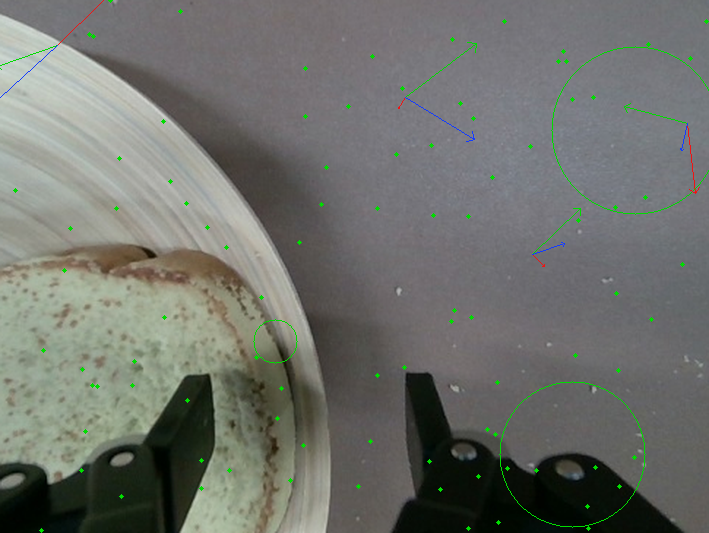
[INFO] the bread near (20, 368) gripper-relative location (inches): left 3.2, up 0.4, back 0.1
